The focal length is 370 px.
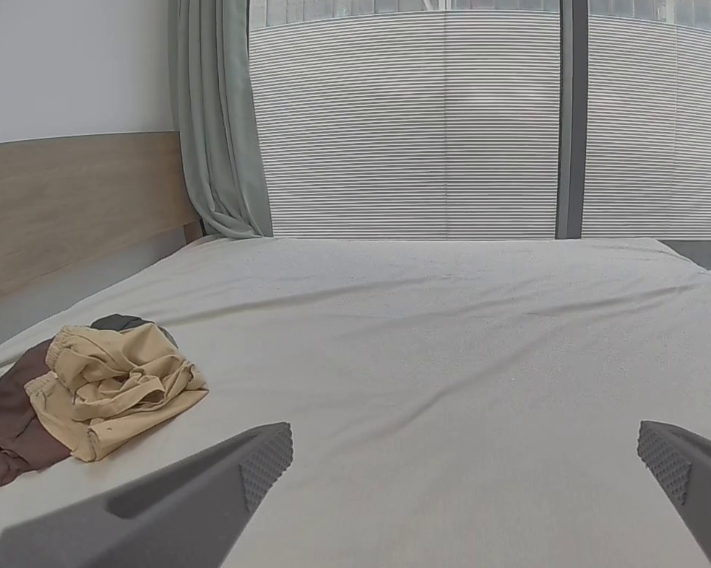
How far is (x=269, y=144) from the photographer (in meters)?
1.622

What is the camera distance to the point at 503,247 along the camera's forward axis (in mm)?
1259

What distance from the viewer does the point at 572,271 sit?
96.7cm

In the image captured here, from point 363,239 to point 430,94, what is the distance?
65.4 cm

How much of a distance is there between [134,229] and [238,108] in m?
0.614

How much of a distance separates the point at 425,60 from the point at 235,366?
1307 millimetres

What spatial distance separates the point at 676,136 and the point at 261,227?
180.5 centimetres

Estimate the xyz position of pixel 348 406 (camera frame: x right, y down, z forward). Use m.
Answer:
(-0.015, 0.188, 0.578)

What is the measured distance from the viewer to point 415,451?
472 mm

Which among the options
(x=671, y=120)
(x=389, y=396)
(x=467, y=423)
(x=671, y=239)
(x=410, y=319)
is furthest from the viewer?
(x=671, y=239)

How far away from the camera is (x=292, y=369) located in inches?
27.19

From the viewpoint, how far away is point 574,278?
0.913 m

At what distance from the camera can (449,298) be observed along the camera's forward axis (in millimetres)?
903

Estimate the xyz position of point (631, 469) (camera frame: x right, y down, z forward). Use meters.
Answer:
(0.315, 0.239, 0.349)

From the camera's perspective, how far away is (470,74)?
1305mm

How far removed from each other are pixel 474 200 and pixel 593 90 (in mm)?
664

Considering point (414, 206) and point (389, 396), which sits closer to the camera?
point (389, 396)

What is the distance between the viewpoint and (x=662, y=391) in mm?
449

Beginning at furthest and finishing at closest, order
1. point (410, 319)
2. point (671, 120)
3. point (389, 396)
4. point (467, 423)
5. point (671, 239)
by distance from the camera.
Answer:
point (671, 239) → point (671, 120) → point (410, 319) → point (389, 396) → point (467, 423)

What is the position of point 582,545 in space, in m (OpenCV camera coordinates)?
(0.207, 0.275, 0.291)

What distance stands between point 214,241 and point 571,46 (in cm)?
165.2

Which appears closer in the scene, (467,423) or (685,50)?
(467,423)
